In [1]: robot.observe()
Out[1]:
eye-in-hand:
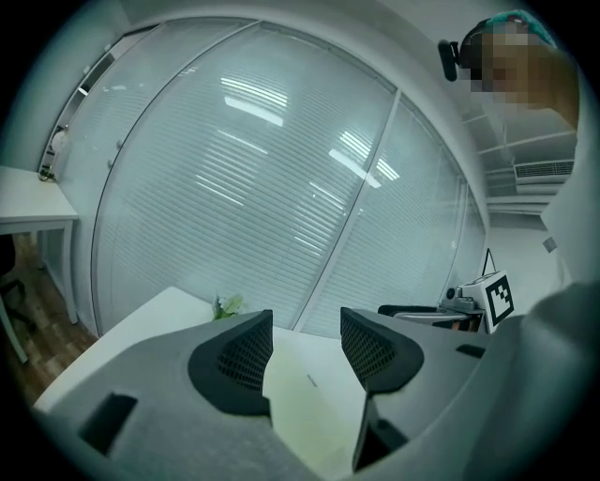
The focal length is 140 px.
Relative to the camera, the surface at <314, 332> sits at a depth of 566 millimetres.
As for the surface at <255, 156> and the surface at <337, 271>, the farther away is the surface at <337, 271>.
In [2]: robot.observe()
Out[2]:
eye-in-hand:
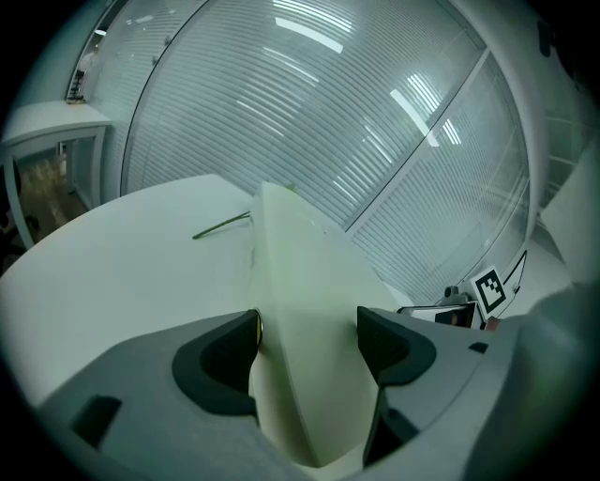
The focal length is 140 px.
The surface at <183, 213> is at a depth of 208 millimetres.
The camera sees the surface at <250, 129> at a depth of 372 millimetres.
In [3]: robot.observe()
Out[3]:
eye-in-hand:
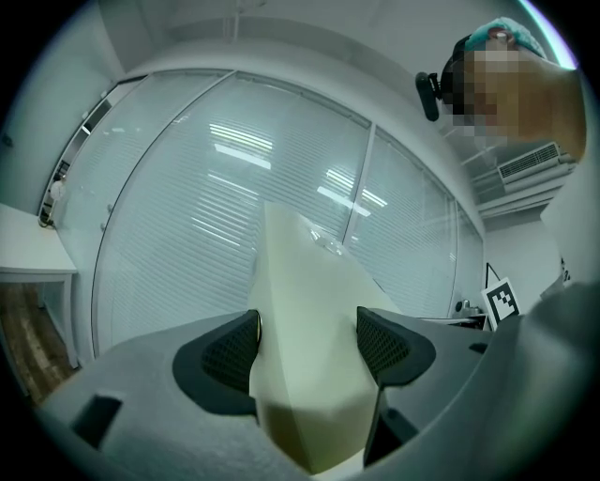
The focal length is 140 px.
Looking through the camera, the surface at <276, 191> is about 570 millimetres away.
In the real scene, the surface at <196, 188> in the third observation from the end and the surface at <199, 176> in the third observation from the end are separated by 46 millimetres, point to point.
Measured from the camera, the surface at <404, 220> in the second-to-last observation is 512 millimetres away.
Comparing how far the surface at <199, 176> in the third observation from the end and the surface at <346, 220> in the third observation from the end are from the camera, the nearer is the surface at <199, 176> in the third observation from the end.
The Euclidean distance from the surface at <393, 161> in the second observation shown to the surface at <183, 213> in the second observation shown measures 630 millimetres.
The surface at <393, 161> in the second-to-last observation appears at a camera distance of 421 millimetres.
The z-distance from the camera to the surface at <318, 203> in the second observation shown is 501 millimetres.
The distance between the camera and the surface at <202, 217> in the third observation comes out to 481 millimetres.
